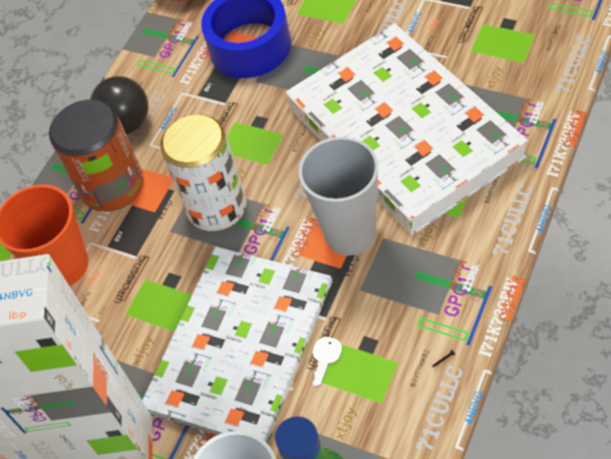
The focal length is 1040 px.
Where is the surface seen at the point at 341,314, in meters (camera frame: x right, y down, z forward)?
(0.036, 0.085, 1.031)

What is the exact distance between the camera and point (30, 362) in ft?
2.53

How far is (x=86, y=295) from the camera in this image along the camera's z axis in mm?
1084

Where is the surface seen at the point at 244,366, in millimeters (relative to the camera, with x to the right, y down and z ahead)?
(-59, 132, 1002)

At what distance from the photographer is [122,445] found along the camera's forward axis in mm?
913

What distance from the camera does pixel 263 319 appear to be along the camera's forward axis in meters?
1.03

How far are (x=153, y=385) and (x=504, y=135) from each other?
1.450 ft

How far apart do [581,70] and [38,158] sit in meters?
1.30

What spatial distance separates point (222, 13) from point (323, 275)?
37.7 centimetres

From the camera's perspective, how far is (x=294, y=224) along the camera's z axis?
1.10 meters

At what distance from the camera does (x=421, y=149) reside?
1.09 m

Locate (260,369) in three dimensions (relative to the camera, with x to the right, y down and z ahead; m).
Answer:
(-0.043, 0.134, 0.997)

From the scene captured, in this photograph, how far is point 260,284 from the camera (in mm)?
1049

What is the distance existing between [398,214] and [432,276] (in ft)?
0.25

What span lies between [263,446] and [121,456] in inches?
5.91

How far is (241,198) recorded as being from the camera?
1.09m

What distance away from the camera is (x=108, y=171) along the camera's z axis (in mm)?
1083
